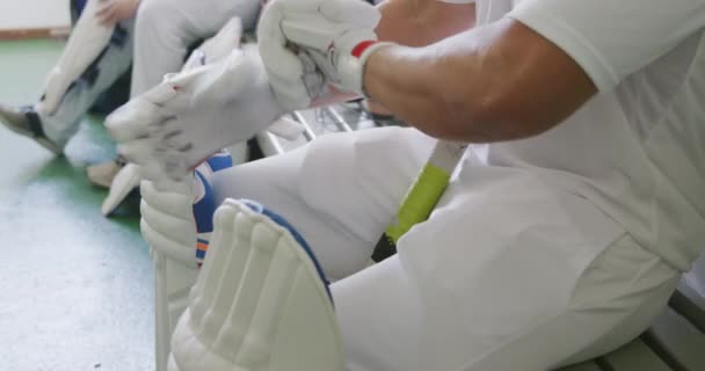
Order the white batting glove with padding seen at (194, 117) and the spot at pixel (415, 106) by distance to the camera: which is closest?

The spot at pixel (415, 106).

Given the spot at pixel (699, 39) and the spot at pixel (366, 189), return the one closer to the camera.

The spot at pixel (699, 39).

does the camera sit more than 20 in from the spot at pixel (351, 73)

Yes.

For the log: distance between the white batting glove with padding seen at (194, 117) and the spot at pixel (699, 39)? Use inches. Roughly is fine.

Approx. 23 in.

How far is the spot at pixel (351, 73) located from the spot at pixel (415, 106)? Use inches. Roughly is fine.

Approx. 4 in.

